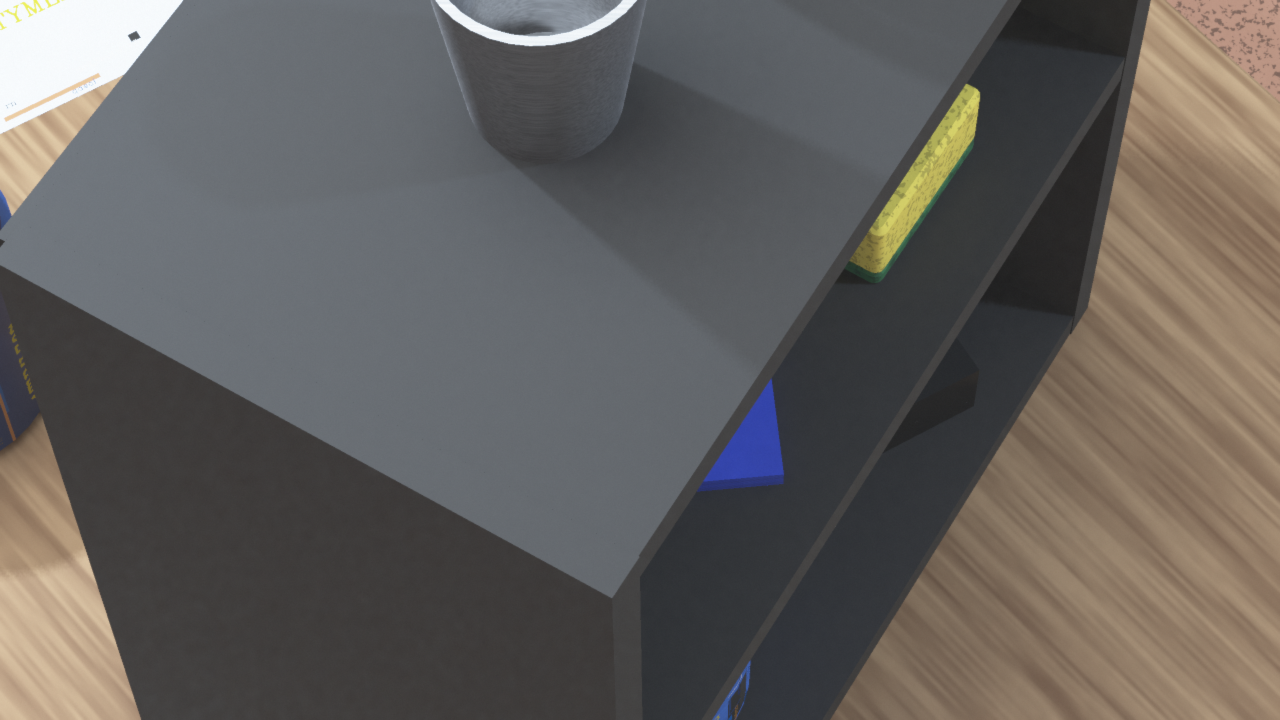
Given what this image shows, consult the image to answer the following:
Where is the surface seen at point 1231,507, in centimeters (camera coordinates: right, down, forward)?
(23.3, 5.8, 142.8)

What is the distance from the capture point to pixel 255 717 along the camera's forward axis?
4.094 ft

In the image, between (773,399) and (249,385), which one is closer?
(249,385)

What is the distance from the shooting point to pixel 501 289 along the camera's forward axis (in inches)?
40.48

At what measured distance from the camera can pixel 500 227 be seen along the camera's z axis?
3.406ft

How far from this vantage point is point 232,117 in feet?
3.466

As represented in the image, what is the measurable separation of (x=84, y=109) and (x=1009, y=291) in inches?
15.51

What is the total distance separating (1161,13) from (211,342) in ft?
2.094

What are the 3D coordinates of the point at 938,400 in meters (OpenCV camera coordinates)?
(0.116, 0.016, 1.411)

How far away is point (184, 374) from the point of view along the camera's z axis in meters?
1.022

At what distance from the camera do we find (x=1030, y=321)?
145.2 cm

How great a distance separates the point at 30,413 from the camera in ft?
4.718

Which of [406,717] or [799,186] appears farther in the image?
[406,717]

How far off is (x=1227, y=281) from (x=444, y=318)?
0.541 metres

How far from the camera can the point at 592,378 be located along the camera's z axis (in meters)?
1.014

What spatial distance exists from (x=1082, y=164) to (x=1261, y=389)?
151mm

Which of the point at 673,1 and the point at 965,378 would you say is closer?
the point at 673,1

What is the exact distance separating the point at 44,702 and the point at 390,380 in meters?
0.429

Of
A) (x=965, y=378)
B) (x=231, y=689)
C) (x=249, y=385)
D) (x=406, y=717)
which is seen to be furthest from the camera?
(x=965, y=378)

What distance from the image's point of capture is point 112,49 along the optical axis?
153.5 cm

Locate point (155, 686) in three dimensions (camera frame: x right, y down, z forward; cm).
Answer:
(-17.1, 11.5, 128.4)

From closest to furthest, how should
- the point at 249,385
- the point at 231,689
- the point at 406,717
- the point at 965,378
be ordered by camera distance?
1. the point at 249,385
2. the point at 406,717
3. the point at 231,689
4. the point at 965,378

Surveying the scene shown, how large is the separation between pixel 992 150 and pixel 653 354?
0.288 meters
